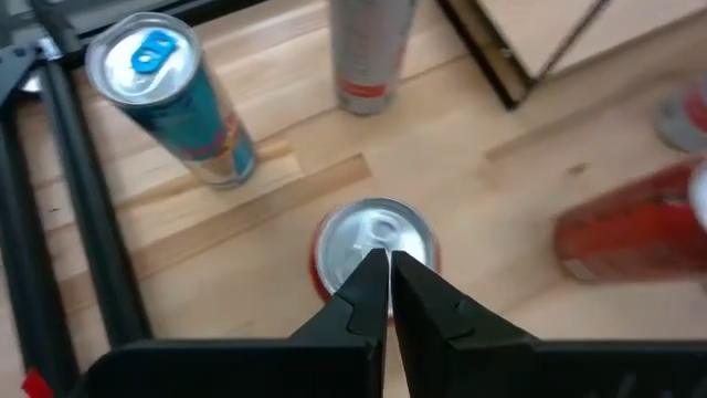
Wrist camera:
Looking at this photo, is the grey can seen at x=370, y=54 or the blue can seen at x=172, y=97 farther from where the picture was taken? The grey can is further.
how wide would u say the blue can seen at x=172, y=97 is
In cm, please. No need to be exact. 5 cm, roughly.
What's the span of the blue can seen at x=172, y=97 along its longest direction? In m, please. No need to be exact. Around 0.12 m long.
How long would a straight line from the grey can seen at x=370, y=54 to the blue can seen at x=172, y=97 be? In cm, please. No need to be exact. About 13 cm apart.
